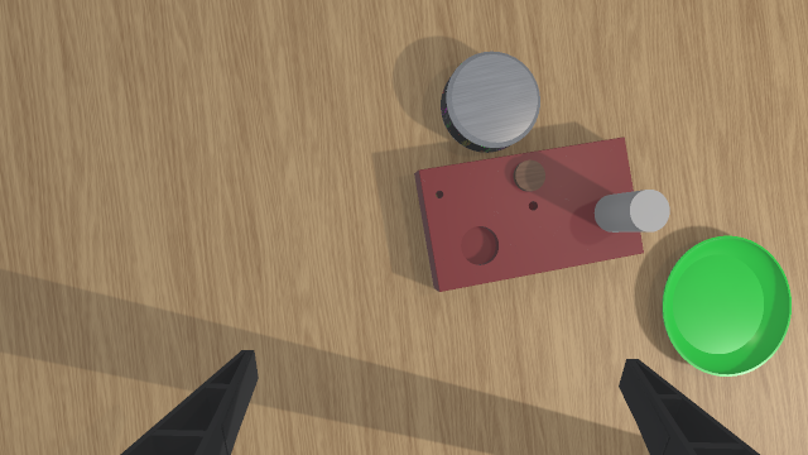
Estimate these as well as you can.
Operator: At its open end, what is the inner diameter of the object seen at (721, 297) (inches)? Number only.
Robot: 5.1
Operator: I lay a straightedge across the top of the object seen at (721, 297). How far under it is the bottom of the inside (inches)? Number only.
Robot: 0.5
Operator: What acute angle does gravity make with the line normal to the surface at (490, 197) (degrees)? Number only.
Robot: 0
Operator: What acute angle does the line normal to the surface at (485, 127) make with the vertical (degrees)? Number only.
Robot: 0
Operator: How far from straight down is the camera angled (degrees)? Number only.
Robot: 7
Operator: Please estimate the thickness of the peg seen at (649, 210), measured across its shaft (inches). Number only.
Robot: 1.3
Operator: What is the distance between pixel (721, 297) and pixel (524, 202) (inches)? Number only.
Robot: 9.0
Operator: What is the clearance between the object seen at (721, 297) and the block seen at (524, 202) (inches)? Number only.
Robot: 1.5
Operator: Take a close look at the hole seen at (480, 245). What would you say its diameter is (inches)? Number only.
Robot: 1.3
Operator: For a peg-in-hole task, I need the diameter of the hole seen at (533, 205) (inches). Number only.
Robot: 0.3
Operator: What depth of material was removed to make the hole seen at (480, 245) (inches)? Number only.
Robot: 0.4
